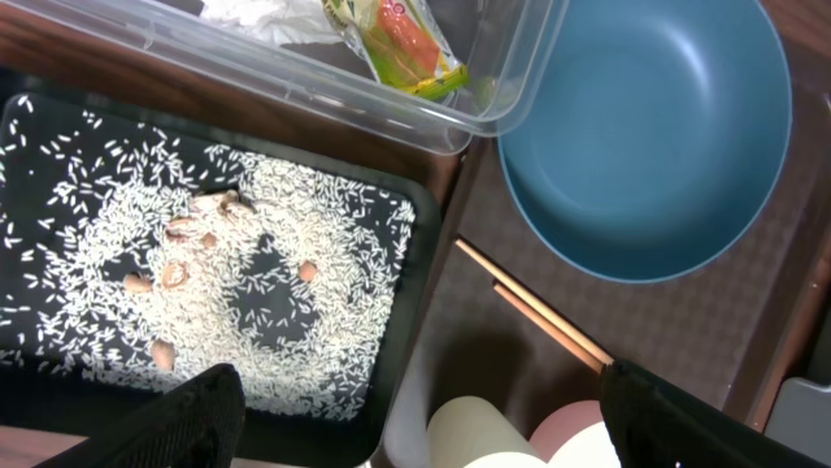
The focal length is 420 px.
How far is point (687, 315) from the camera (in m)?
0.34
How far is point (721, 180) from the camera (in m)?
0.30
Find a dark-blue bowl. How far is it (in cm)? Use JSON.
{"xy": [644, 150], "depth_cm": 31.1}
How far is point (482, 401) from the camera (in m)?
0.31
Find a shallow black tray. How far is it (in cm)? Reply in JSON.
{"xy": [47, 403], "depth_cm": 25.3}
